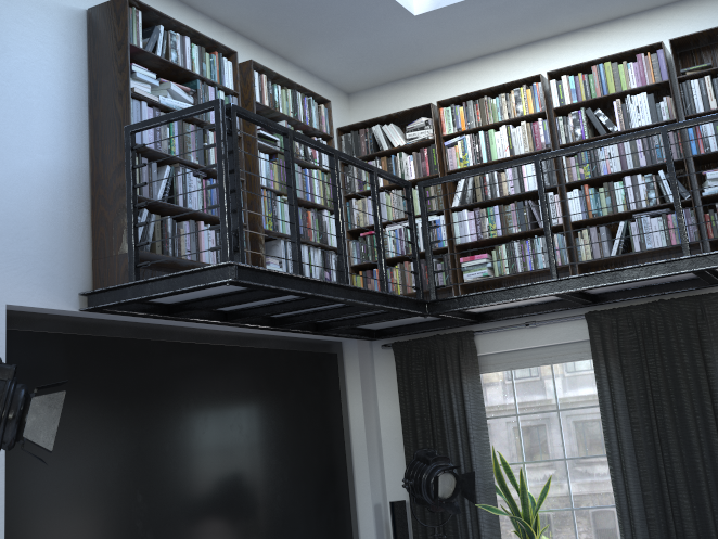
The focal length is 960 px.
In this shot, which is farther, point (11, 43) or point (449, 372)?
point (449, 372)

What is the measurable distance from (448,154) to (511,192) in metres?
0.61

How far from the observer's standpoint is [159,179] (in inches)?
192

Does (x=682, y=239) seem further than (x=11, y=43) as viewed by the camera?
Yes

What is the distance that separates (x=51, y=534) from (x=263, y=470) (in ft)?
5.92

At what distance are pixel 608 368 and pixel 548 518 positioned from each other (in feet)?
4.00

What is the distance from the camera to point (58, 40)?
202 inches

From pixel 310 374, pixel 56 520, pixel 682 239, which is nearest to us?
pixel 56 520

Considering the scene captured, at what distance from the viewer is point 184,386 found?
580 cm

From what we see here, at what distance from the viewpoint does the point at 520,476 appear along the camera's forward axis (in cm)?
673

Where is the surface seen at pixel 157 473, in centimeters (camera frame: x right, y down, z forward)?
(-111, 112, 549)

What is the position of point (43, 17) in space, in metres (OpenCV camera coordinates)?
(-1.67, -1.34, 5.06)

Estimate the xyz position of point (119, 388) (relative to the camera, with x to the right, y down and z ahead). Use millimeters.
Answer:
(-1290, 638, 5325)

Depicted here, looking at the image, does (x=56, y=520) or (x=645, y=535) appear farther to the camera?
(x=645, y=535)

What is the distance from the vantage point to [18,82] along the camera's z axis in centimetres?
484

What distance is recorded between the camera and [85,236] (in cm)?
509

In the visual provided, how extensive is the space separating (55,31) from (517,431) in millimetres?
4291

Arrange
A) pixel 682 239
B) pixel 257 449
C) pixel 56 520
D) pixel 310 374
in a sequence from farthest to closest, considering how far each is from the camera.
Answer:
pixel 310 374
pixel 257 449
pixel 682 239
pixel 56 520

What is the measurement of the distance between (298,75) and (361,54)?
52 centimetres

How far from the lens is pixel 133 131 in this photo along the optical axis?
16.4 ft

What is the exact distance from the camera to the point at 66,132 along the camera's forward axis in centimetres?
508

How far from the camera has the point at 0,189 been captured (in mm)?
4640

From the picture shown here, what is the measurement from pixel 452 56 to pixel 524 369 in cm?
249
